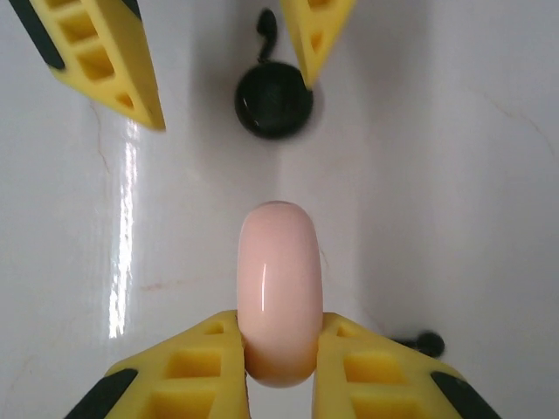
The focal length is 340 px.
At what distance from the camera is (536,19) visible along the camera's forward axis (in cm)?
23.3

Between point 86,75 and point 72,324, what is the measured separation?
16.4 cm

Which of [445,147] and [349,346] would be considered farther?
[445,147]

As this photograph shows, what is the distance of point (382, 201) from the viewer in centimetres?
22.1

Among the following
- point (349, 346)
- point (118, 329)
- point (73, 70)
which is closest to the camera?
point (349, 346)

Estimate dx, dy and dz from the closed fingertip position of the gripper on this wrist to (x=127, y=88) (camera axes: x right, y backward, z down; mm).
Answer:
(-55, -28, -77)

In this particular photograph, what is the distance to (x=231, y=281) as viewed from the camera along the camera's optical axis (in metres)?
0.216

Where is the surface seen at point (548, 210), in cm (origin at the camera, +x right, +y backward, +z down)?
(17.8, -22.2, 0.2)

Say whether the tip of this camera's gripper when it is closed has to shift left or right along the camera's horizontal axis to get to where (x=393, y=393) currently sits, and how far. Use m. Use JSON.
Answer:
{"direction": "right", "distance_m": 0.018}

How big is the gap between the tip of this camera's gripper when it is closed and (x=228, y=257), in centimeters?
12.7

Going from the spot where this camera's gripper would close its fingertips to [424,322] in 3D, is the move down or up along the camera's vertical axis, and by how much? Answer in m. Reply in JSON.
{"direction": "down", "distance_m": 0.038}

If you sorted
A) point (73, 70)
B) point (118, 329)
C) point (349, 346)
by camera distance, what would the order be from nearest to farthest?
point (349, 346) → point (73, 70) → point (118, 329)

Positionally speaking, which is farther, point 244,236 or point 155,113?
point 155,113

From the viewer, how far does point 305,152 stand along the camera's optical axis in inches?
8.79

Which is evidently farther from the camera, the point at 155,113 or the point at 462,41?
the point at 462,41

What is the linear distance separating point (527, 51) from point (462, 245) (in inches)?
5.56

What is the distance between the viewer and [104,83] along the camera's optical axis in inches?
4.72

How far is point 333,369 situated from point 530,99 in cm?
25.2

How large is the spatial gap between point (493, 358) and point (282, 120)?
0.199 m

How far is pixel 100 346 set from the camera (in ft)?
0.694

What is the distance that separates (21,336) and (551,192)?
352 millimetres

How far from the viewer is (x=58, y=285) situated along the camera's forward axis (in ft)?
0.703

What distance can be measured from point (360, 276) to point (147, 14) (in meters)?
0.225

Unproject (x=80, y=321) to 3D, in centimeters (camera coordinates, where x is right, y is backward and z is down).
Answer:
(-12.3, -21.3, 7.1)

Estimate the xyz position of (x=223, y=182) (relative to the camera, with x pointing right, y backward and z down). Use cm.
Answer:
(-3.5, -22.1, -1.7)

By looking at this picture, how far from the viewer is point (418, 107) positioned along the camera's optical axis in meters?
0.227

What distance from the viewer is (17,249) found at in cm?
21.6
